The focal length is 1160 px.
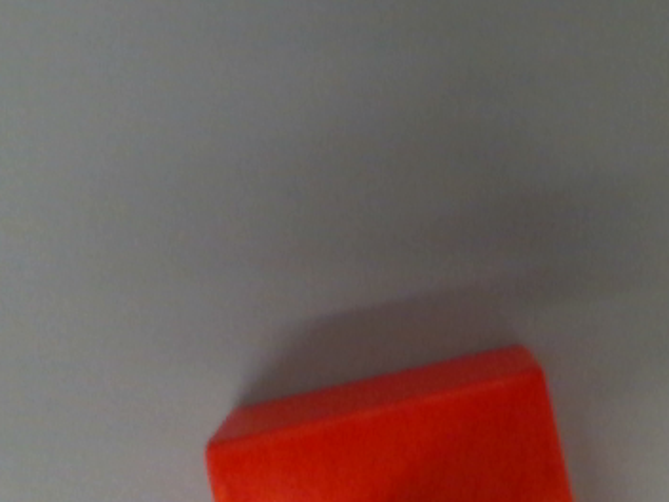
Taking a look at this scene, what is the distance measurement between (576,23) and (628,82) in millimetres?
11

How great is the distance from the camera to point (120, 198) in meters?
0.167

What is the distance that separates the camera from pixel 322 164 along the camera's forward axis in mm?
166

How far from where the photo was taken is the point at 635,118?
0.163 meters

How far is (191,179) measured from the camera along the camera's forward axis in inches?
6.56

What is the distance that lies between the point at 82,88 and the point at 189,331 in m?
0.038

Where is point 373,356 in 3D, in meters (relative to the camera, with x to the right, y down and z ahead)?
(0.006, 0.015, 0.168)

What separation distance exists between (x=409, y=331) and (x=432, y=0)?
4.7 cm

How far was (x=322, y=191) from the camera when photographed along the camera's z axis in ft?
0.544

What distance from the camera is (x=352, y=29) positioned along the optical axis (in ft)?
0.537

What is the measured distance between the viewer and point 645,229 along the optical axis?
0.164 meters

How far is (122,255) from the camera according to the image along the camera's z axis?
0.551ft

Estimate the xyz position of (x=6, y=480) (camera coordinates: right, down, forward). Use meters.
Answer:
(-0.046, 0.032, 0.171)

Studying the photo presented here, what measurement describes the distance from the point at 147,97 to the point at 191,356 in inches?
1.47

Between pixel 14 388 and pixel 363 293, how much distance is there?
0.167 feet

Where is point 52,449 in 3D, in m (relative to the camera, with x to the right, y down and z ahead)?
(-0.040, 0.028, 0.171)

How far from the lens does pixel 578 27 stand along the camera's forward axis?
162 mm
